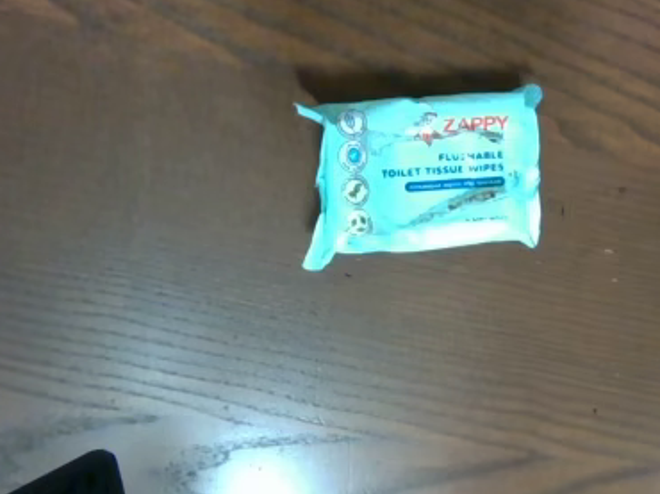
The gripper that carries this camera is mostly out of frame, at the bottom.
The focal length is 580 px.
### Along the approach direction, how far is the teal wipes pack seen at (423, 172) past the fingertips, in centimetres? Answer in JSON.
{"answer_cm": 19.7}

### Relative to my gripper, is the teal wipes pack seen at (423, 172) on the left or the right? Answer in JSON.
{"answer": "right"}

